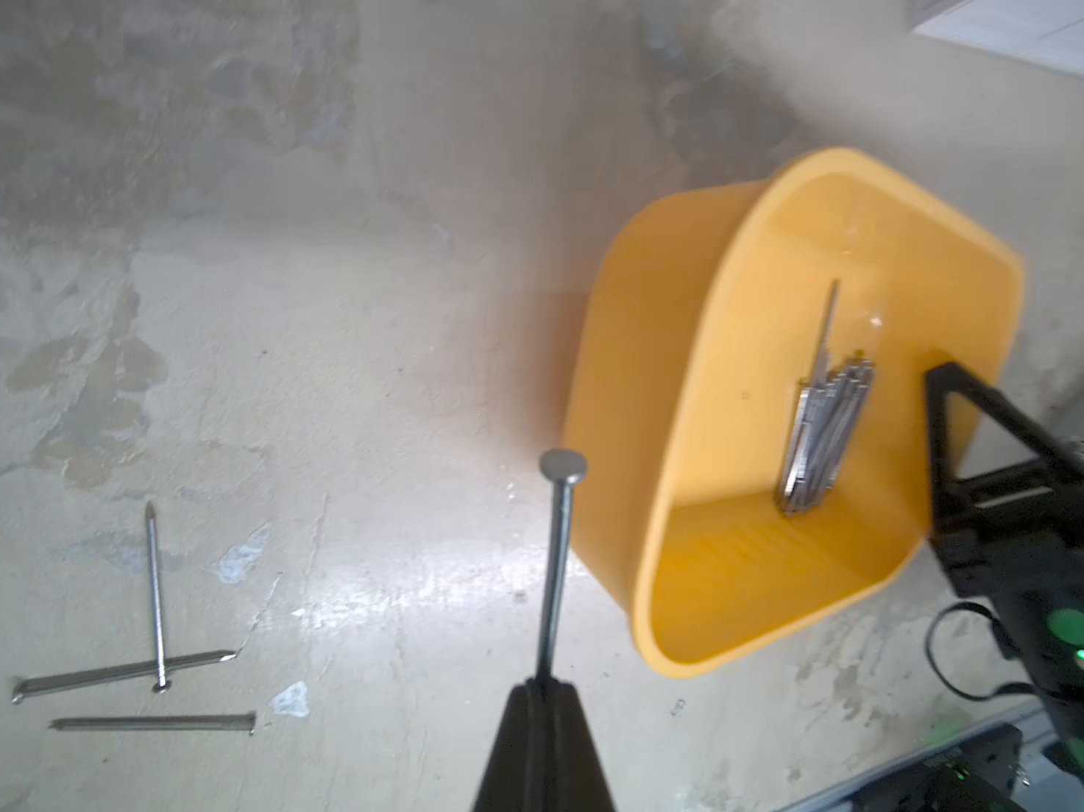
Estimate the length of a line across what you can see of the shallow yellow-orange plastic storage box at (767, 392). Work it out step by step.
Physical span ~ 16.8 cm
Opposite edges: (647, 661), (872, 160)
Span in pixels = sqrt((872 - 647)**2 + (661 - 160)**2) = 549 px
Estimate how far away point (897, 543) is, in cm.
27.3
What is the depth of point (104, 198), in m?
0.177
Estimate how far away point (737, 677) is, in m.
0.324
